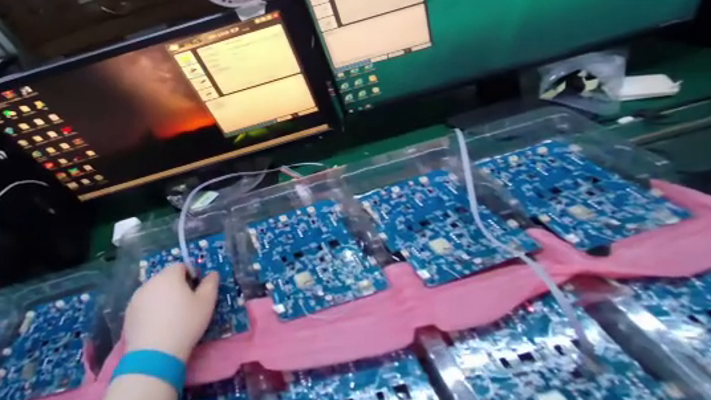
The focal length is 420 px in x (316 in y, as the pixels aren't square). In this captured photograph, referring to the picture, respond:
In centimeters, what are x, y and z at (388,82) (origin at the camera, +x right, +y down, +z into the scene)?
(5.3, -22.6, 60.7)

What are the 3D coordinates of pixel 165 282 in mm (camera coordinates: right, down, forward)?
(-167, 95, 384)

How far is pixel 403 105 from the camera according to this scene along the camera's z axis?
0.78 meters

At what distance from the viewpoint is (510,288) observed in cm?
40.3

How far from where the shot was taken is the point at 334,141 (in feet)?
2.52

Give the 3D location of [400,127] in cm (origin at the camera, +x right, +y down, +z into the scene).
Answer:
(8.2, -17.3, 77.6)

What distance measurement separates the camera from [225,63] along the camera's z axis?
475 mm

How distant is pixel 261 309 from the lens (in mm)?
436

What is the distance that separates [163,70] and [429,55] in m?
0.37

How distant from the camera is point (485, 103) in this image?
765 millimetres

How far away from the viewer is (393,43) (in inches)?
21.45

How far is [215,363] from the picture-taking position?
0.40 meters

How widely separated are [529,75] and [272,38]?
0.48m

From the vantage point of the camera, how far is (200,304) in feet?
1.27
